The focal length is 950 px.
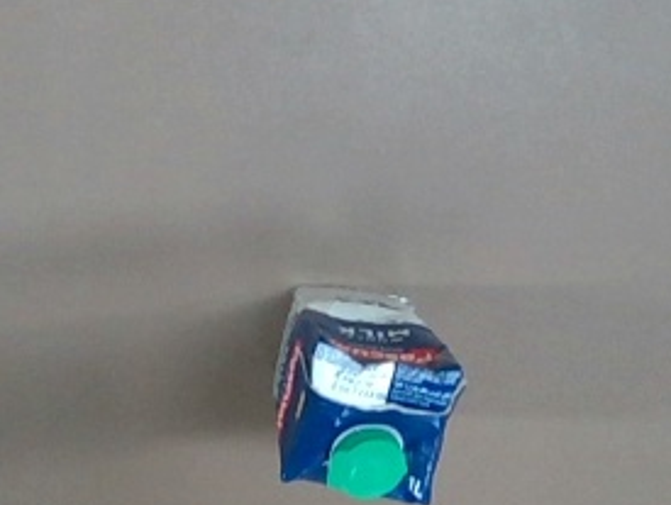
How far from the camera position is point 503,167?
588 millimetres

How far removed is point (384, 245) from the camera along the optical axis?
595mm

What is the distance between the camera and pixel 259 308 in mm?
600

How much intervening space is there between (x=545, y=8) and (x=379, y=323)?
0.752 ft

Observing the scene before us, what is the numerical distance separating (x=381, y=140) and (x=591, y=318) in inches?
6.89

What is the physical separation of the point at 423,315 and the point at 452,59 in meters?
0.161

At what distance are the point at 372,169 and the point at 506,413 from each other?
0.589 ft

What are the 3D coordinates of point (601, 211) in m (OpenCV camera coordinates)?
(0.166, -0.026, 0.593)

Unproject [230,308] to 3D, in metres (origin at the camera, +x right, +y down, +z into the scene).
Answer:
(-0.067, 0.035, 0.600)

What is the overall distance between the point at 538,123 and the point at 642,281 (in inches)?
4.77

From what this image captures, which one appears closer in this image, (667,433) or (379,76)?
(379,76)

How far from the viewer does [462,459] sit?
0.617 meters

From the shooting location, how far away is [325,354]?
1.318 feet

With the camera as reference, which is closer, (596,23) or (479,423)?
(596,23)

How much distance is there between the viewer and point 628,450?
617mm

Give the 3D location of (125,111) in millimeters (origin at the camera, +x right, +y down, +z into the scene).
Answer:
(-130, -88, 580)

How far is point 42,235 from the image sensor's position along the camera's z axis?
0.591m

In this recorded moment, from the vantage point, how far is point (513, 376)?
0.609m

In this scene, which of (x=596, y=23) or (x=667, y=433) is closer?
(x=596, y=23)

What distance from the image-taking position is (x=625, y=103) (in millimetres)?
583

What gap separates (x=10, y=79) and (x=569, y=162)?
0.349 m
